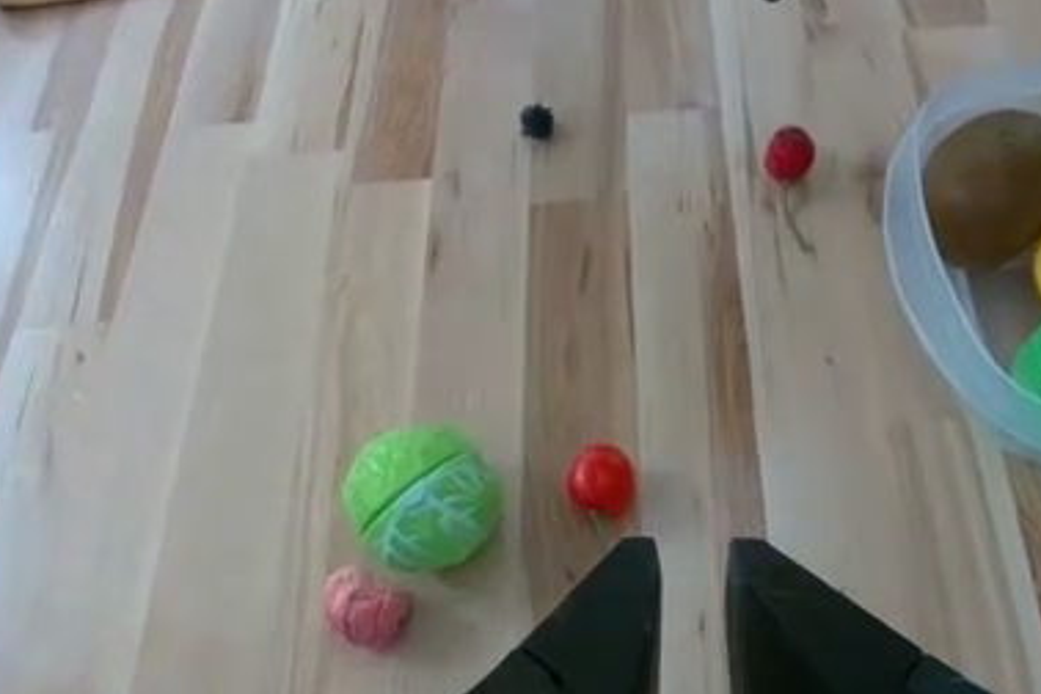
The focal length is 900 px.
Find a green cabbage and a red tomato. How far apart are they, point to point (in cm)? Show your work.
Green cabbage: at (417, 499), depth ≈ 27.9 cm
Red tomato: at (598, 480), depth ≈ 30.1 cm
Offset in the image plane ≈ 5.6 cm
Depth offset = 30.1 − 27.9 = 2.2 cm
Distance = √(offset in the image plane² + depth offset²) = √(5.6² + 2.2²) = 6.0 cm
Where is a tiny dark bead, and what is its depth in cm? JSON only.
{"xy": [538, 122], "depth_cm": 39.3}
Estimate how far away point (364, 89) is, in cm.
41.7
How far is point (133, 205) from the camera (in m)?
0.394
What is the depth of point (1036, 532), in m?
0.298
